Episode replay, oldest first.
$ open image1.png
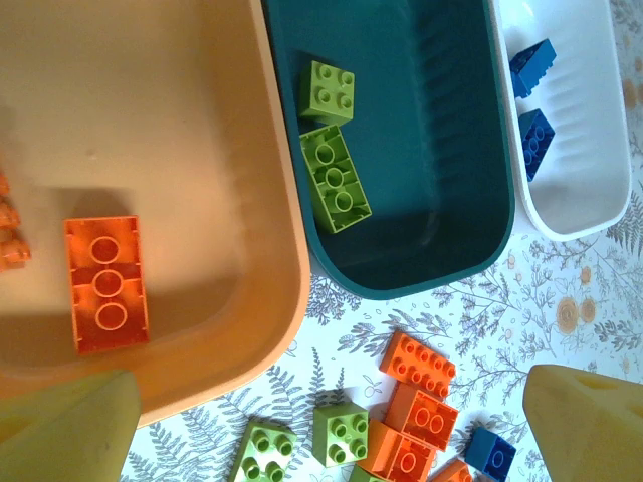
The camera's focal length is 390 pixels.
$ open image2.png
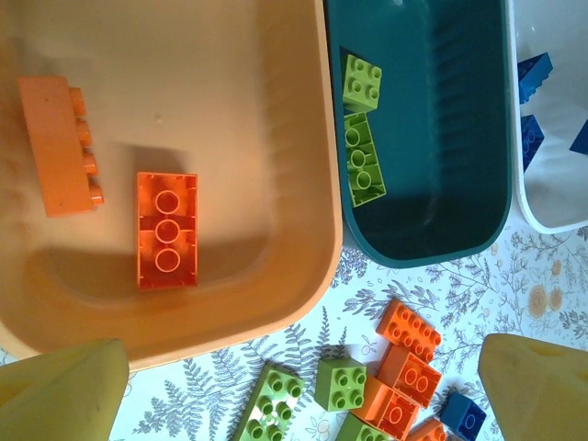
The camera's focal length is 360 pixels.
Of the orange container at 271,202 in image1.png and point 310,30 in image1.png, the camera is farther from point 310,30 in image1.png.
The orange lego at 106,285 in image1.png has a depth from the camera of 7 inches.
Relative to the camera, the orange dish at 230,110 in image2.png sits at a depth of 9 inches.
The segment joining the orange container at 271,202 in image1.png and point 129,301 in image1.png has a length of 3 inches.
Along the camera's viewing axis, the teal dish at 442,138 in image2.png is 13 inches out.
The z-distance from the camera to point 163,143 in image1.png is 9 inches.
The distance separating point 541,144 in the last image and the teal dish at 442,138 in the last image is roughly 7 inches.
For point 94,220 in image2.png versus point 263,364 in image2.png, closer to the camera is point 94,220 in image2.png.
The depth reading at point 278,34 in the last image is 9 inches.
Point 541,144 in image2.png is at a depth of 16 inches.
